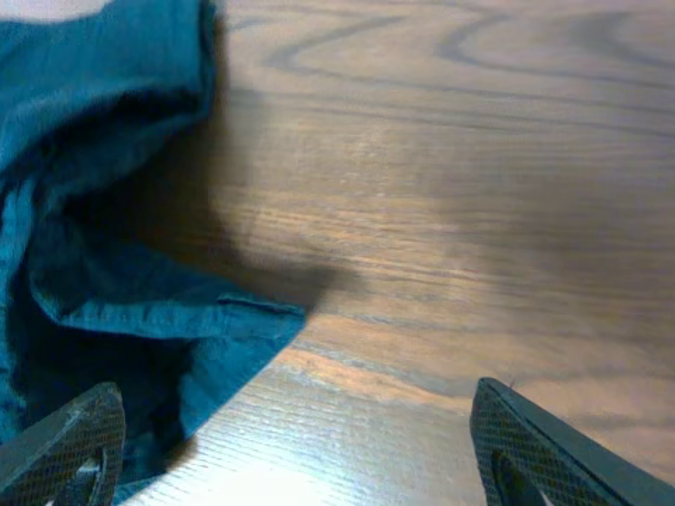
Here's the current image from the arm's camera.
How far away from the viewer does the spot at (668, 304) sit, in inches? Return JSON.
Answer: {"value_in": 10.5}
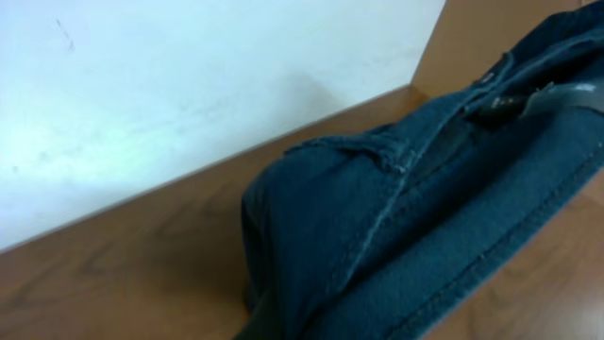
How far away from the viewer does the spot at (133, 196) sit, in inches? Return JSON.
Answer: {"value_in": 22.7}
